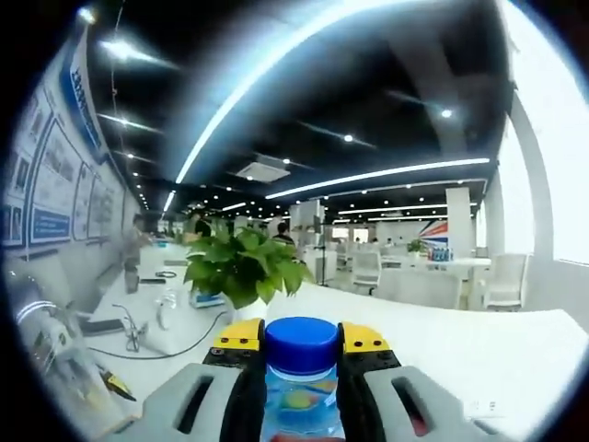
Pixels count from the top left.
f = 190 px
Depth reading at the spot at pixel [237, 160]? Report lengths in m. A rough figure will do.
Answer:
about 3.7 meters
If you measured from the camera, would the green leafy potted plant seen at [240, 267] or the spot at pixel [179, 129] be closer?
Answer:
the green leafy potted plant seen at [240, 267]
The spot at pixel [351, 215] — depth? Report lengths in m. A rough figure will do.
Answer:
about 4.9 meters
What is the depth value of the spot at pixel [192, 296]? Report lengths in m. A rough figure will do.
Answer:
about 0.6 meters
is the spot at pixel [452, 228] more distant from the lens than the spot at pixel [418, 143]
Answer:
yes
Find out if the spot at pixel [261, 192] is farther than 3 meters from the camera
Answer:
yes
